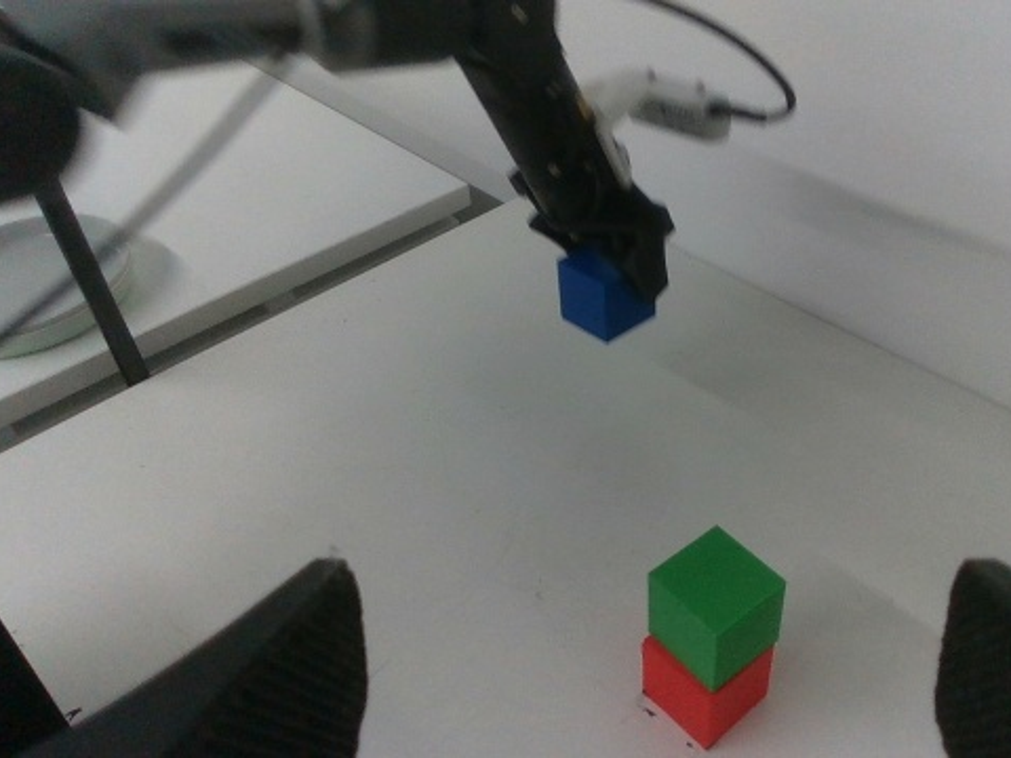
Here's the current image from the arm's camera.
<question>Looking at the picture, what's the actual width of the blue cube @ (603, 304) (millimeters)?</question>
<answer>66</answer>
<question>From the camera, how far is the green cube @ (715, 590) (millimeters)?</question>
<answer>468</answer>
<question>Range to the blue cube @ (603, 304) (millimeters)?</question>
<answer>638</answer>
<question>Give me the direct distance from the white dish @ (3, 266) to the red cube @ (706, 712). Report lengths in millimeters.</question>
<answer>749</answer>
